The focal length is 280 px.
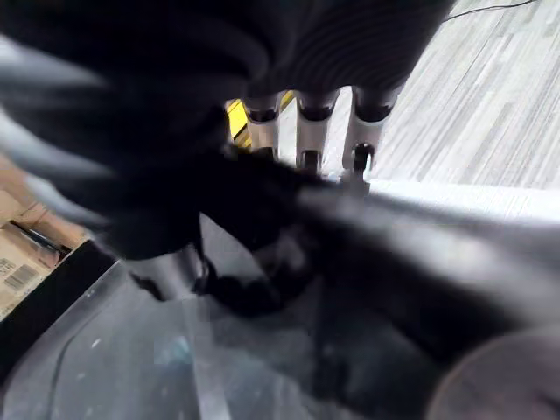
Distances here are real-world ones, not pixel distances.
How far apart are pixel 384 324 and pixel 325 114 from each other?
8.4 cm

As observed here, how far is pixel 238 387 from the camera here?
10.7 cm

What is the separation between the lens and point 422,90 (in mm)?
994

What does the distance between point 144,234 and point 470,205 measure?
12.9 cm

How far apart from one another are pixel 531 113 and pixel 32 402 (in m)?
1.044

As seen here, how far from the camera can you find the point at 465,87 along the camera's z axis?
88.2 cm

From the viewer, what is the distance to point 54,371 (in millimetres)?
181

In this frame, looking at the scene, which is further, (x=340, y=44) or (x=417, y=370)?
(x=417, y=370)

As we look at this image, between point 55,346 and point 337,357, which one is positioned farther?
point 55,346

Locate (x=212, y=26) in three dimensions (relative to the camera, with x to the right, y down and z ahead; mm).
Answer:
(-8, -28, 39)

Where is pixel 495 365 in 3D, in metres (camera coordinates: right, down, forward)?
(0.066, 0.041, 0.079)

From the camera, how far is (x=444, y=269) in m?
0.104

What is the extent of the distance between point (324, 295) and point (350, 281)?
0.012 meters

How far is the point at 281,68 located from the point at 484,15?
1.488m

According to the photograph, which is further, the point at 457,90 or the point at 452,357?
the point at 457,90

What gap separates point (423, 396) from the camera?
0.084m

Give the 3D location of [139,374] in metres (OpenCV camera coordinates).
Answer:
(-0.066, 0.079, 0.145)

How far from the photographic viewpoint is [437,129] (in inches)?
33.16

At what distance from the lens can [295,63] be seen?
0.066 meters

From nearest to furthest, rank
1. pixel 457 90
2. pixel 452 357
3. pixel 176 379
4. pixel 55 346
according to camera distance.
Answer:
pixel 452 357 < pixel 176 379 < pixel 55 346 < pixel 457 90

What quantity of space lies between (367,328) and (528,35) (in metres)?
1.255

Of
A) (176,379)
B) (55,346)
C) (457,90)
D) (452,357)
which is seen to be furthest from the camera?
(457,90)

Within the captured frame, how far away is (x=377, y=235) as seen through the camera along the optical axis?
0.379 ft
